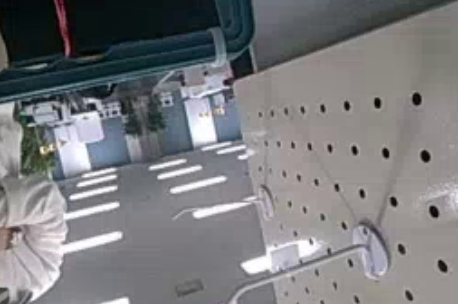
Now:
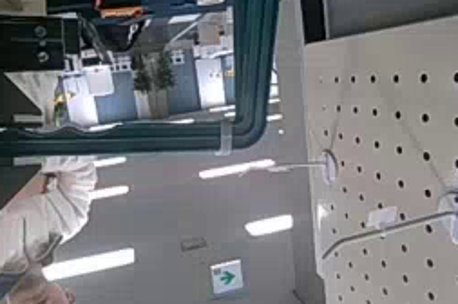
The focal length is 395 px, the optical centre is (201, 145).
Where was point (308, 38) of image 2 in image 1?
[236, 75]
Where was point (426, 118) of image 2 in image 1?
[330, 148]
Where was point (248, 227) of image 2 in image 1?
[245, 265]
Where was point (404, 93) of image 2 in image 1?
[311, 124]
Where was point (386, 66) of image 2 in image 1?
[294, 98]
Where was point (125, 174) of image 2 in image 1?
[119, 220]
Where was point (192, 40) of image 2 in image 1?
[179, 82]
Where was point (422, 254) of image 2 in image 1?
[349, 290]
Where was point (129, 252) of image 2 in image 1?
[124, 302]
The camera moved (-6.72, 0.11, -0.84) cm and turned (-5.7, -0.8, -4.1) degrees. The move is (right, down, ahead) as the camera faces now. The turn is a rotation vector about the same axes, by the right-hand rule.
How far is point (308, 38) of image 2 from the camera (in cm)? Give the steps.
Same point in image 1: (236, 75)
Lens distortion: small
With the camera's turn undone = (236, 75) rotated by (5.7, 0.8, 4.1) degrees = (249, 36)
Disparity in x = 249 - 308 = -59 px
Pixels from centre = 249 - 201 = 48 px
Depth = (focal length · move right - pixels from centre · move ahead) / disparity = (395 · (-6.72) - 48 · (-0.84)) / (-59) = (-2654.4 - (-40.32)) / (-59) = -2614.08 / (-59) = 44.3 cm
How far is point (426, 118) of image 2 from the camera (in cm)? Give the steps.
Same point in image 1: (330, 148)
Lens distortion: small
With the camera's turn undone = (330, 148) rotated by (5.7, 0.8, 4.1) degrees = (337, 118)
Disparity in x = 337 - 426 = -89 px
Pixels from centre = 337 - 201 = 136 px
Depth = (focal length · move right - pixels from centre · move ahead) / disparity = (395 · (-6.72) - 136 · (-0.84)) / (-89) = (-2654.4 - (-114.24)) / (-89) = -2540.16 / (-89) = 28.5 cm
